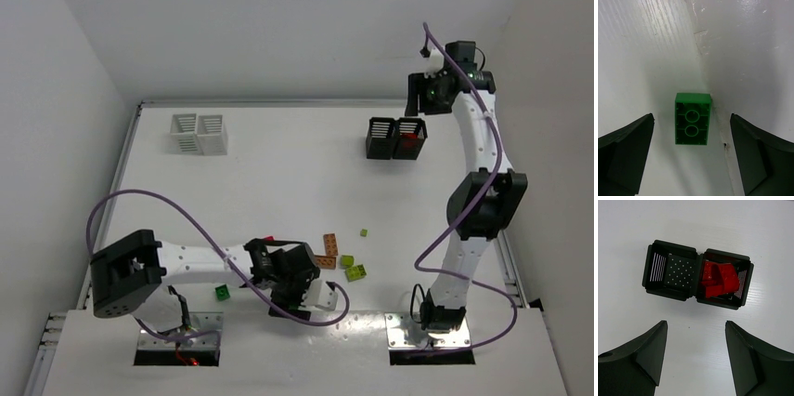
Give me the depth of point 793,52.
(A) 5.4 inches (B) 11.2 inches
(A) 5.4 inches

Point 700,111 is how far from the camera?
(A) 5.8 inches (B) 4.0 inches (C) 12.0 inches (D) 8.3 inches
(A) 5.8 inches

How far does the camera sit from point 683,87?
(A) 6.1 inches (B) 12.5 inches (C) 3.0 inches (D) 25.4 inches
(A) 6.1 inches

How far into the scene is the dark green lego @ 693,119, counting from the camera?
(A) 5.8 inches (B) 9.4 inches (C) 15.3 inches (D) 24.8 inches
(A) 5.8 inches

From the camera's point of view, is point 653,116 or point 658,48 farther away?
(A) point 653,116 (B) point 658,48
(A) point 653,116

